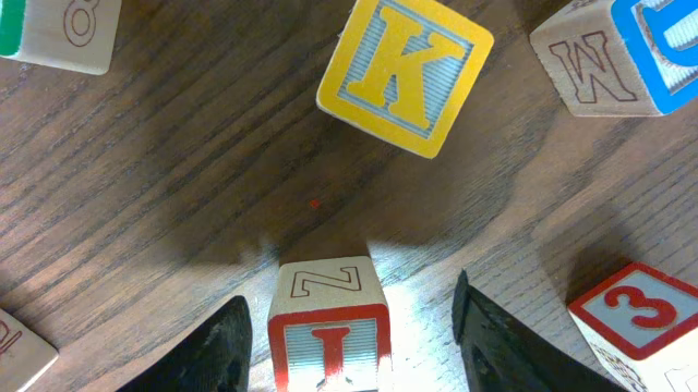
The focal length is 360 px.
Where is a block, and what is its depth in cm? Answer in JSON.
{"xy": [412, 49], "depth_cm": 7.5}
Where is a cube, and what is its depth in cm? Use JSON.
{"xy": [636, 315], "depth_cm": 10.8}
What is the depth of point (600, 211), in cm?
12.0
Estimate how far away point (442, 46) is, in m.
0.07
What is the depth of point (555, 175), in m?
0.12
